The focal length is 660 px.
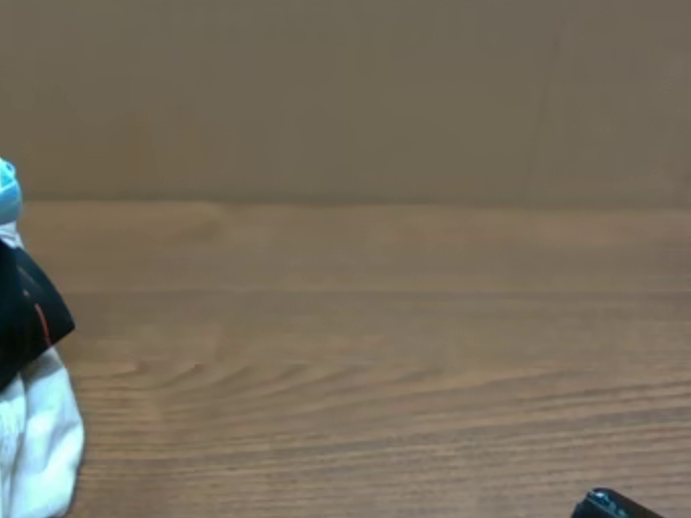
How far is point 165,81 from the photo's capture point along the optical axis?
1.847 feet

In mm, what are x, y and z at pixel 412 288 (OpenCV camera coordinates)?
(47, 22, 493)

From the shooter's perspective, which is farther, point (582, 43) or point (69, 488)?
point (582, 43)

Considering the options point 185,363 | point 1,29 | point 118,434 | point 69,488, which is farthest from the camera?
point 1,29

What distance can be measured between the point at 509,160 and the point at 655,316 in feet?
0.663

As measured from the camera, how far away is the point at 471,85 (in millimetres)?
586

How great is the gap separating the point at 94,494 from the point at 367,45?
1.368 ft

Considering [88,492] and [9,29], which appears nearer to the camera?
[88,492]

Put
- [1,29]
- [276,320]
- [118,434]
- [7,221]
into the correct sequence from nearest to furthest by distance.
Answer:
1. [7,221]
2. [118,434]
3. [276,320]
4. [1,29]

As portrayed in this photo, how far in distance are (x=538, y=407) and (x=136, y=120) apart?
0.410 m

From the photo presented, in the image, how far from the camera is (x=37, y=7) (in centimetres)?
52.7

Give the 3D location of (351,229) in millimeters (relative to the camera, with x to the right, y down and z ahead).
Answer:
(3, -25, 577)

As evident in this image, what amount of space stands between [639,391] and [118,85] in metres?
0.462

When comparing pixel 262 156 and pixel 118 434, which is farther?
pixel 262 156

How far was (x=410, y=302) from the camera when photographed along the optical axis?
47.5 cm

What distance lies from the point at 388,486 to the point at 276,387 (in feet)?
0.303

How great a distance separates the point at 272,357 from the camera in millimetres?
407

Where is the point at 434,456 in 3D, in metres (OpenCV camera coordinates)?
(0.045, 0.102, 0.343)

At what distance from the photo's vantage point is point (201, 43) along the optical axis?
21.70 inches

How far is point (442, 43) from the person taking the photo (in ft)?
1.862

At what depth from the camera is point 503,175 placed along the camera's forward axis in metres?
0.626

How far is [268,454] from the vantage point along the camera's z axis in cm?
33.4
